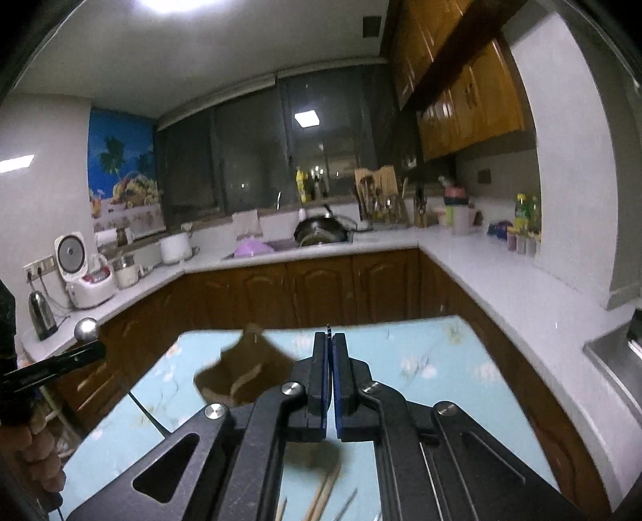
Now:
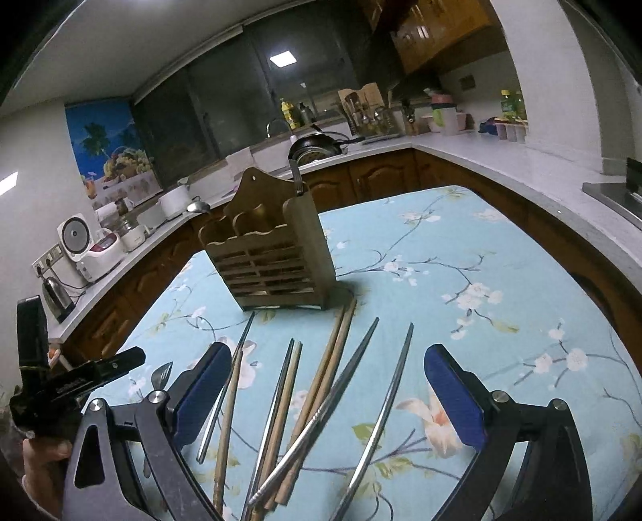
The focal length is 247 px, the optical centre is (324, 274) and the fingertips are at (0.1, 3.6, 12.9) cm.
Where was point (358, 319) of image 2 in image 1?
[339, 486]
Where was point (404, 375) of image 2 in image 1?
out of view
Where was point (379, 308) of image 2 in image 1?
[359, 479]
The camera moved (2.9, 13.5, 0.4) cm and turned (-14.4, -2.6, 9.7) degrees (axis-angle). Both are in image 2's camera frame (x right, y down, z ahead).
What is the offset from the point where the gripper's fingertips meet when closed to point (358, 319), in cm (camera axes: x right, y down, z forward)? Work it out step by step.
In image 1: (339, 486)
Lens distortion: too large to triangulate
Estimated depth: about 25.8 cm
Right of the camera = (x - centre x) * depth / focal length = (358 - 324) * 25.8 / 247 = 3.6 cm
Down from the camera = (y - centre y) * depth / focal length = (319 - 274) * 25.8 / 247 = 4.7 cm
Offset = (right, down, depth) - fingertips = (3.6, 4.7, 25.8) - (0.1, 3.6, 12.9) = (3.5, 1.1, 12.9) cm
Between the fingers? no
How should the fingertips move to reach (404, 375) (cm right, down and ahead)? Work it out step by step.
In image 1: out of view, so can't triangulate
Estimated depth: about 18.5 cm
Right of the camera: about 6.7 cm
Down from the camera: about 8.4 cm
Offset = (right, down, depth) - fingertips = (6.7, 8.4, 18.5) - (0.1, 3.6, 12.9) = (6.6, 4.8, 5.6) cm
Between the fingers? no
